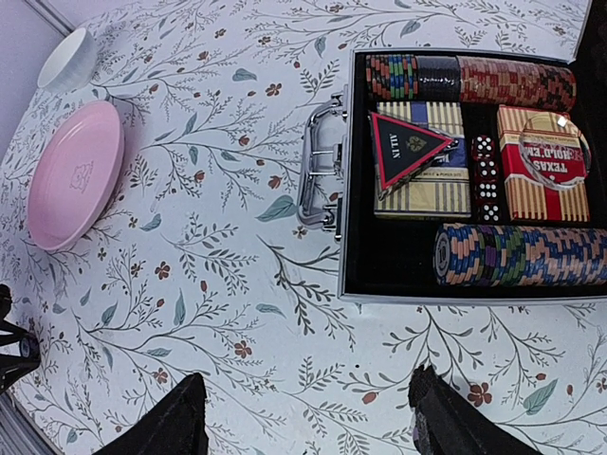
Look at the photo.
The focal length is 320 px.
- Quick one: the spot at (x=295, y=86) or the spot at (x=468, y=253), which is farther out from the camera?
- The spot at (x=295, y=86)
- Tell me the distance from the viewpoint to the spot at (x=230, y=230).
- Roughly 26.4cm
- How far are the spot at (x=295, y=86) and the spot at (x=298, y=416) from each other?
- Roughly 28.3cm
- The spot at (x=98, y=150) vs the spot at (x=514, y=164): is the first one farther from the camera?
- Yes
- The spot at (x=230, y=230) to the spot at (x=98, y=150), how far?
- Roughly 23.1cm
